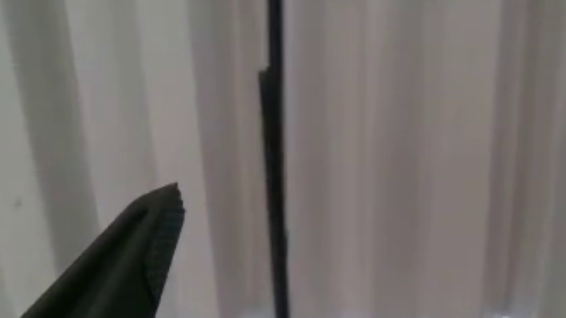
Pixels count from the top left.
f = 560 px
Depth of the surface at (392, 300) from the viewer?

1.30 m

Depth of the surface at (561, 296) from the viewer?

1.23 m

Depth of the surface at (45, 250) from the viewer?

1.36 m

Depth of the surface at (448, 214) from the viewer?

1.21 m

